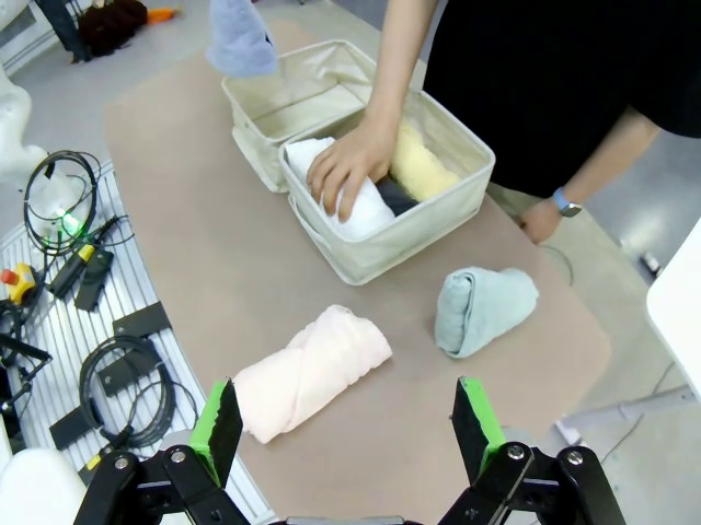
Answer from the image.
How far does the pink roll at 312,373 lie from the point of view of this shot?
a. 50.0 centimetres
b. 27.1 centimetres
c. 8.0 centimetres
d. 14.7 centimetres
a
How far back from the lens is the spot at pixel 549,350?
a. 117.7 centimetres
b. 167.9 centimetres
c. 57.9 centimetres
d. 82.6 centimetres
c
Taking depth into account, what's the distance between the pink roll at 312,373 and the spot at pixel 295,166?
a. 60.5 centimetres
b. 32.2 centimetres
b
please estimate depth for the spot at pixel 343,307
a. 81.0 centimetres
b. 56.7 centimetres
b
Is the spot at pixel 322,174 more remote from the camera than the spot at pixel 29,131?
a. No
b. Yes
a
How much is the distance from the spot at pixel 549,350 to the spot at pixel 628,349?
a. 618.8 centimetres
b. 60.2 centimetres
c. 130.8 centimetres
d. 284.6 centimetres
c
In terms of distance to the camera, which is greater: the spot at pixel 295,166 or the spot at pixel 628,349?
a. the spot at pixel 295,166
b. the spot at pixel 628,349
b
